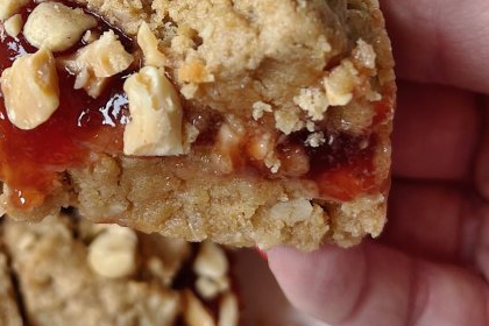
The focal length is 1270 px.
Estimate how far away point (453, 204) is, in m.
0.25
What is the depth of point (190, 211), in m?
0.19
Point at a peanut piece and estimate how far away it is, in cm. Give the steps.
Pixel: (153, 115)
Opposite edges: (148, 66), (157, 155)
Apparent span = sqrt((157 - 148)^2 + (155 - 66)^2) = 89 px
Actual span ≈ 1.2 cm
Distance from the camera = focal length * actual span / apparent span = 1270 * 1.2 / 89 = 17.1 cm
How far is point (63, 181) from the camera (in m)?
0.19
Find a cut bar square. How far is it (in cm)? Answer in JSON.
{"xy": [181, 63], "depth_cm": 17.8}
